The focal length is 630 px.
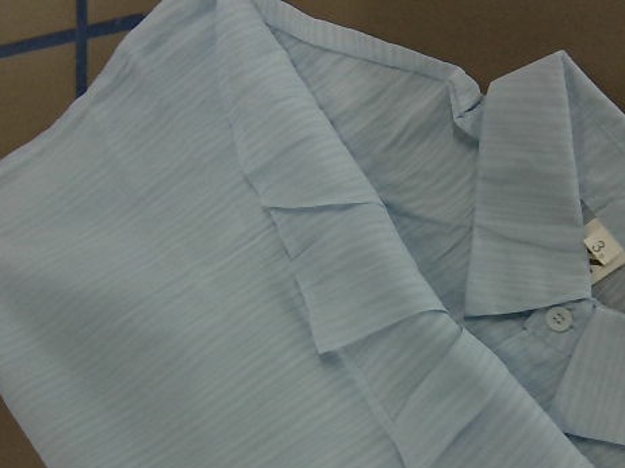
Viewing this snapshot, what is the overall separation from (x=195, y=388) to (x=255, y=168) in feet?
0.424

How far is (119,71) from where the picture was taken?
1.356 feet

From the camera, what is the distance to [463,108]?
32.1 centimetres

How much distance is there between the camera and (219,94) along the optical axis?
14.92 inches

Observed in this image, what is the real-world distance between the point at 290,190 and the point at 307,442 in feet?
0.445

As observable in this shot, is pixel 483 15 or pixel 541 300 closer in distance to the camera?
pixel 541 300

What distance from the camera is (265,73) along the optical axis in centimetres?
36.2

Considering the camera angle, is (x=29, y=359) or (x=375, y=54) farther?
(x=29, y=359)

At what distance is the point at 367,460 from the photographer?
313mm

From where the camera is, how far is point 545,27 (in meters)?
0.311

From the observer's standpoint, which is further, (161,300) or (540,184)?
(161,300)

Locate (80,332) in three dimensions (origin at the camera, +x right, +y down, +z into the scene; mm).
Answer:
(-142, 60, 395)

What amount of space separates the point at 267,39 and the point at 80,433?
0.851ft

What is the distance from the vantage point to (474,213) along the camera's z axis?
12.25 inches

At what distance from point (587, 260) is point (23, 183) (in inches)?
14.26

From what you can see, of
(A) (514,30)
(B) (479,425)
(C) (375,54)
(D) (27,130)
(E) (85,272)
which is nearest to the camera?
(B) (479,425)

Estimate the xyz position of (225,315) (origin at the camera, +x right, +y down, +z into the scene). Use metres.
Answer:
(-0.049, 0.046, 0.357)

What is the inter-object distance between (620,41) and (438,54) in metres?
0.090

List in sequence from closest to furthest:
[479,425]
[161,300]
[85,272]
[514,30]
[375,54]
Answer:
[479,425] → [514,30] → [375,54] → [161,300] → [85,272]

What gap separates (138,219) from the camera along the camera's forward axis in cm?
39.6

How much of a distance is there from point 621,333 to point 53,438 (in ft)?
1.088

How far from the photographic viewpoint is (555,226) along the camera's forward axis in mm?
294

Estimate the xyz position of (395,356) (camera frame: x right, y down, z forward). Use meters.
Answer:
(0.041, 0.061, 0.308)
